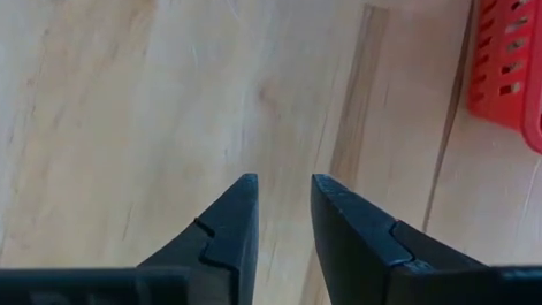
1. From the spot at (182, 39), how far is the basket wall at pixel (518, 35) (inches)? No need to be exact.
roughly 5 in
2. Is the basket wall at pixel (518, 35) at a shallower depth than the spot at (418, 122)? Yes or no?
yes
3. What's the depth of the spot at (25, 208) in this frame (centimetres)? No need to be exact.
roughly 16 cm
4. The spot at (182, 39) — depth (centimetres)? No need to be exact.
roughly 15 cm
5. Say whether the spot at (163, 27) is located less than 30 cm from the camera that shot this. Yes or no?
yes
